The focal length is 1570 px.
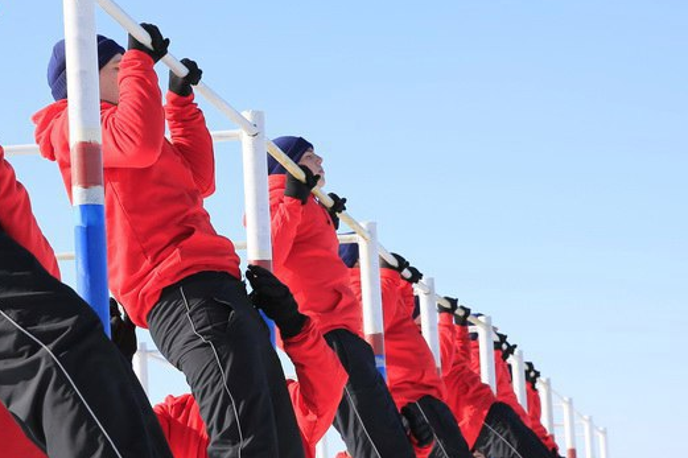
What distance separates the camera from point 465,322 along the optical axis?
9201mm

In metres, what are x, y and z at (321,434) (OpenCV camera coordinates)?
(-0.07, 0.67, 5.08)

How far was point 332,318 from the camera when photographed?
5.79 m

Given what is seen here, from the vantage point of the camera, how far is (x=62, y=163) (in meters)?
4.07

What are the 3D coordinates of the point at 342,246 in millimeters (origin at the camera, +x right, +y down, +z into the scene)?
(-7, 86, 7759)

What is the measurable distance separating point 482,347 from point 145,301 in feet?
17.8

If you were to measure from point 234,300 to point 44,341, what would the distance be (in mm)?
1783

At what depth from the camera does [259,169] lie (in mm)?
5393

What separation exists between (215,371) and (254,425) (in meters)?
0.16

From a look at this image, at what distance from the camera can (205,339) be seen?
390 centimetres

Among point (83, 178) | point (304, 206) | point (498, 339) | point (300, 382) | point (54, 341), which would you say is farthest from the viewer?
point (498, 339)

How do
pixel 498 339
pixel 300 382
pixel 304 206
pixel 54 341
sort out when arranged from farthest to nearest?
1. pixel 498 339
2. pixel 304 206
3. pixel 300 382
4. pixel 54 341

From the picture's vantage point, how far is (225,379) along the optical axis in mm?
3833

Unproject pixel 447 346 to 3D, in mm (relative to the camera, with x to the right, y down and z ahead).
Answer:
(596, 682, 9096)

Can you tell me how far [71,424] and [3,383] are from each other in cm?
14

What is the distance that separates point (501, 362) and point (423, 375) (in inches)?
170

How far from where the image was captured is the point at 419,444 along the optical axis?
6.58 meters

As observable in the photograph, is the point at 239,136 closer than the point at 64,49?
No

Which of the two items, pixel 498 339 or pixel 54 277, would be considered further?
pixel 498 339

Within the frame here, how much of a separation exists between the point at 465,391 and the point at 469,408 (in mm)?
107

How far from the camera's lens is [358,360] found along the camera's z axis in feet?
18.4

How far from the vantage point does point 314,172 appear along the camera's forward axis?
609 centimetres

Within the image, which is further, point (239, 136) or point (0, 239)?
point (239, 136)
